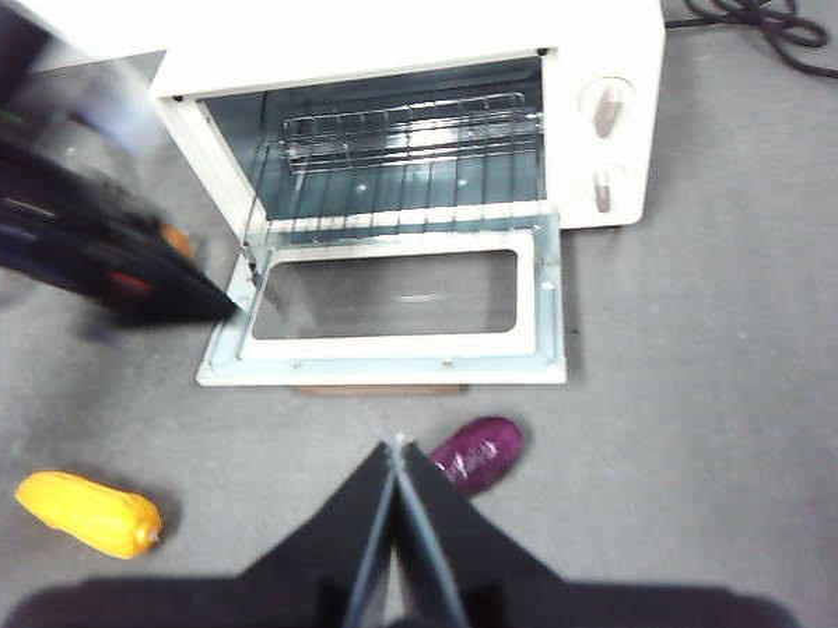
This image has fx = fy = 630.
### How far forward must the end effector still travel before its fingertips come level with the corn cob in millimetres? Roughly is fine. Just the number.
267

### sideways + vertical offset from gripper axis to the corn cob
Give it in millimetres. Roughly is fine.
left 227, then down 215

